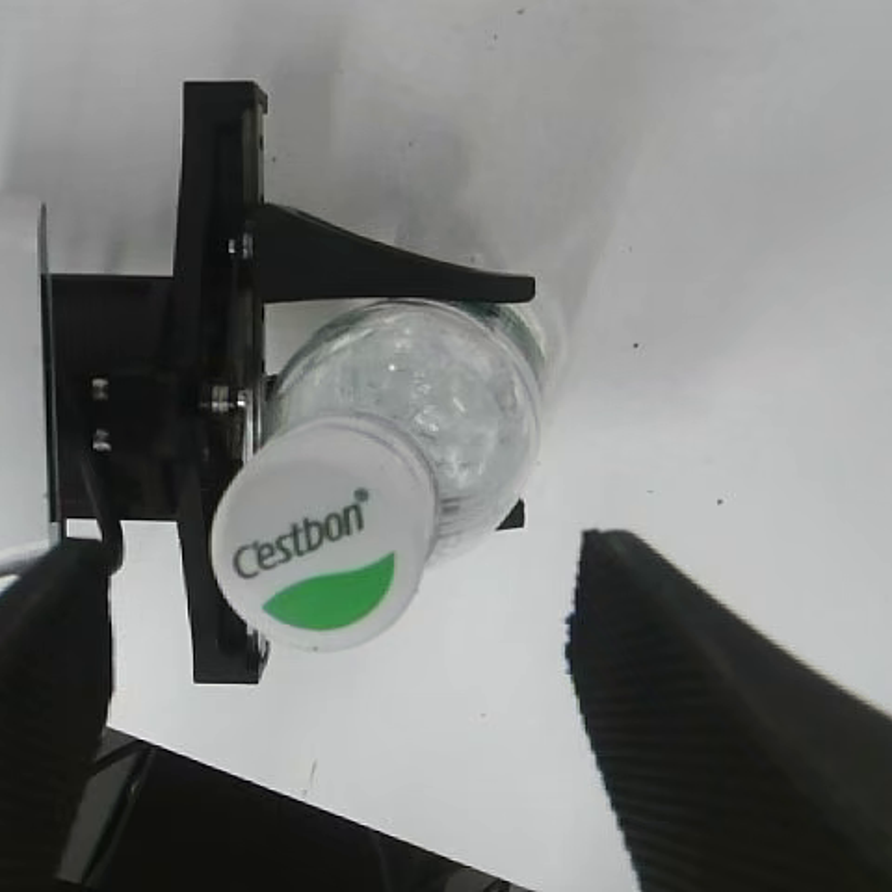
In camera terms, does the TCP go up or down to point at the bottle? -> Move the hand up.
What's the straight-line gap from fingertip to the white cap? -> Looks like 14 millimeters.
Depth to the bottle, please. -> Somewhere near 130 millimeters.
